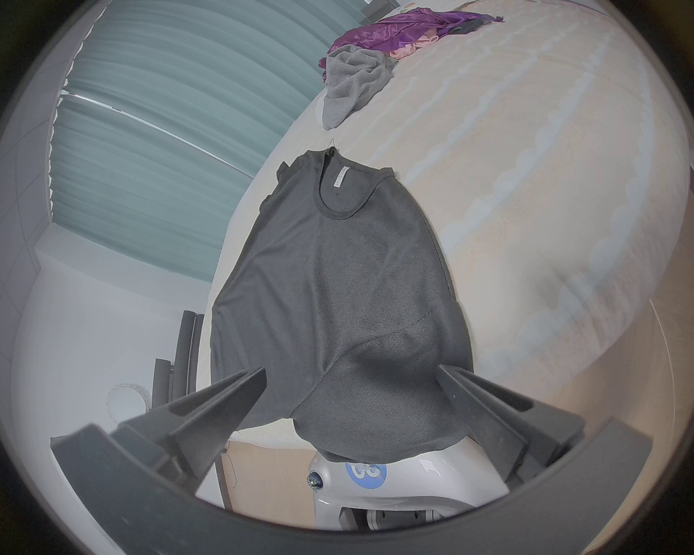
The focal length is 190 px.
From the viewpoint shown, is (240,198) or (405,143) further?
(240,198)

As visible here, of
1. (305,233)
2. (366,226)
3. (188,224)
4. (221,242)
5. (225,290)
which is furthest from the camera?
(221,242)

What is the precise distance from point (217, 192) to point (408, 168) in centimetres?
195.3

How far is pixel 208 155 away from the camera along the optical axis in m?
1.177

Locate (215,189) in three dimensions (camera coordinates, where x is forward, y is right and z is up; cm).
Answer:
(143.4, -123.0, 83.0)

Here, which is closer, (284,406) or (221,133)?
(284,406)

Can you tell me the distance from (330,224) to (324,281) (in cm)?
7.3

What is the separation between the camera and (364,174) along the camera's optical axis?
0.200 m

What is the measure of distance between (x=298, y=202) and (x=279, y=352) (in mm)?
250

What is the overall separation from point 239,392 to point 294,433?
167 mm

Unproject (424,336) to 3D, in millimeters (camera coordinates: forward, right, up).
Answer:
(105, 47, -35)

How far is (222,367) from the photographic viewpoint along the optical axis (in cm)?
35.6

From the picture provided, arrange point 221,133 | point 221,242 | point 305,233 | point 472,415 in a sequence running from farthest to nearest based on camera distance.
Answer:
point 221,242 → point 221,133 → point 305,233 → point 472,415

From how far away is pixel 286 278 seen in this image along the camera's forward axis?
0.260 m

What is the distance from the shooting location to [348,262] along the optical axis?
178mm

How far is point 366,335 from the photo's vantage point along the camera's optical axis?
133 mm

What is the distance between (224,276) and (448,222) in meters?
0.758

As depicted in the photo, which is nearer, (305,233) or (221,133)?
(305,233)

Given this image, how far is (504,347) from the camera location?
0.253 feet

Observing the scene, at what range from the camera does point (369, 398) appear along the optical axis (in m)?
0.111

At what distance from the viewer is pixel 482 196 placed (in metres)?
0.106

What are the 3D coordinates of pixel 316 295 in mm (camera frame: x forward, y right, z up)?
(195, -31, -18)

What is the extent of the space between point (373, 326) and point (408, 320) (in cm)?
2.8
